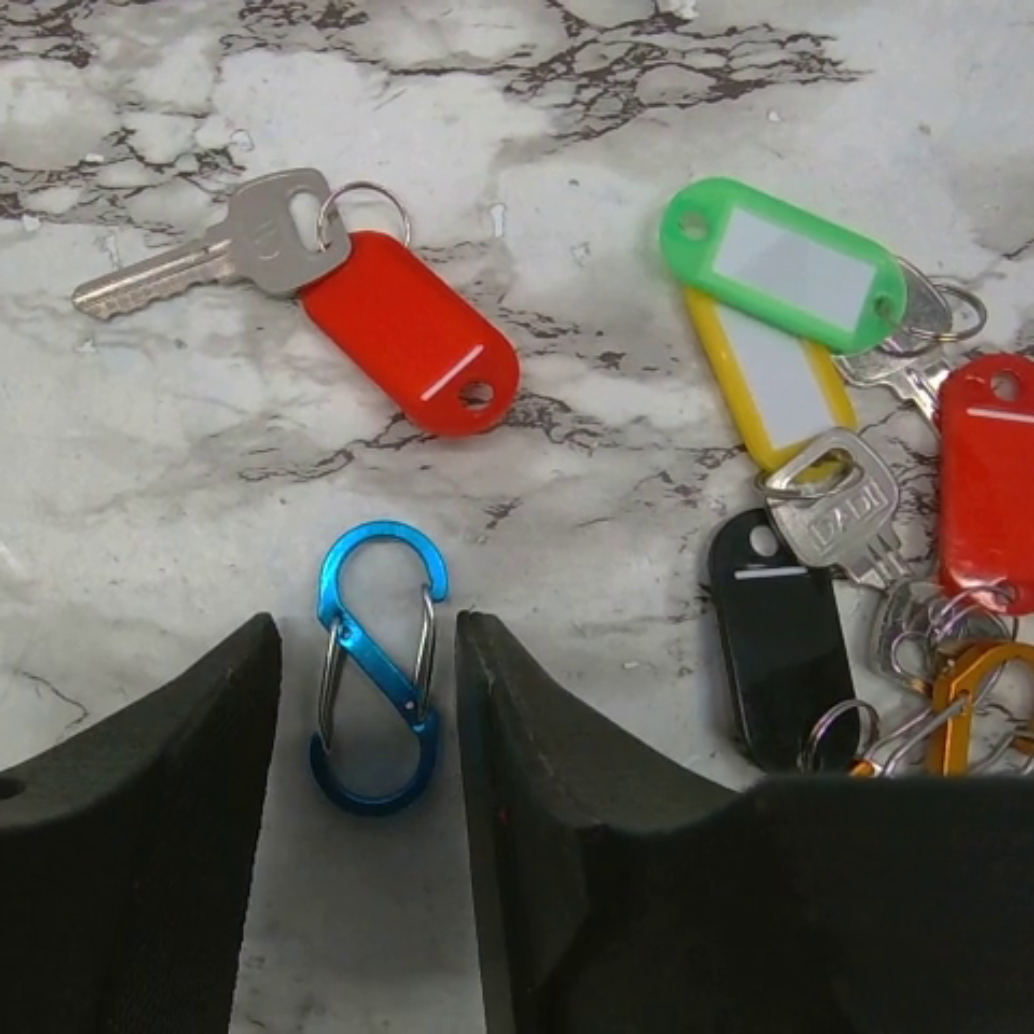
[request] After a 180-degree roll of the camera about its lens axis, is the red-tagged key at (x=403, y=324) pictured to the left or right of the silver key at (x=834, y=526)?
1) left
2) right
[reply] 2
[request] Which way would a fan aimed from the red-tagged key at (x=403, y=324) at the green tag at (x=772, y=259) push the air, right or left as seen by the camera?
1) right
2) left
[reply] 1
[request] For the slowest grab of the silver key at (x=834, y=526), should the gripper parked at the left or right edge of the picture be used?
1) right
2) left
[reply] 2
[request] Discarding the one that sits higher in the picture, which of the green tag at (x=772, y=259) or the silver key at (x=834, y=526) is kept?
1) the green tag
2) the silver key
[reply] 2
